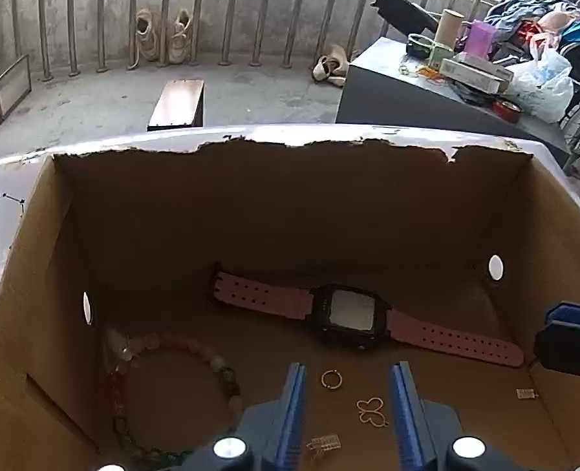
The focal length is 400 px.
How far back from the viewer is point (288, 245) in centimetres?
24.4

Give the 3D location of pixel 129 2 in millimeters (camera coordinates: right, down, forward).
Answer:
(-733, -1023, 1421)

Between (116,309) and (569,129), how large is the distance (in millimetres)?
1615

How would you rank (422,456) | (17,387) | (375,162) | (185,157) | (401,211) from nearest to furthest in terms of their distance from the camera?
(422,456)
(17,387)
(185,157)
(375,162)
(401,211)

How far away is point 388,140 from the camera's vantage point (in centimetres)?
20.5

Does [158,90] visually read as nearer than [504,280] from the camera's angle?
No

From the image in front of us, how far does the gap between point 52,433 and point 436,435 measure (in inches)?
5.85

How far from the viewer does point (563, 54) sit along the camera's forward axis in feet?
3.325

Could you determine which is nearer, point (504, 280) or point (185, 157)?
point (185, 157)

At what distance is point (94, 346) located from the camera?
20.5 centimetres

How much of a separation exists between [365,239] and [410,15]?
121.5 centimetres

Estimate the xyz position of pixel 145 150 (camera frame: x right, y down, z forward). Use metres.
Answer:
(-0.069, -0.041, 0.178)

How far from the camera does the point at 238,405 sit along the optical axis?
0.661 feet

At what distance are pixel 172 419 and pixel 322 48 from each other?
6.144ft

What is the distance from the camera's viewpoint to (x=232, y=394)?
206 mm

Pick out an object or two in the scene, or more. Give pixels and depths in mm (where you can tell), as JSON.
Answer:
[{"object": "butterfly charm", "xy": [372, 411], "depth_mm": 207}, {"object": "cardboard box", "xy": [43, 280], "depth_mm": 146}, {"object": "ring", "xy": [330, 380]}, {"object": "beaded bracelet", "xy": [172, 389]}, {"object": "pink-strapped watch", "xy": [347, 312], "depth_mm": 239}]

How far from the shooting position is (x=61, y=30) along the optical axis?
1.405 metres

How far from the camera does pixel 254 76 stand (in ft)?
5.462
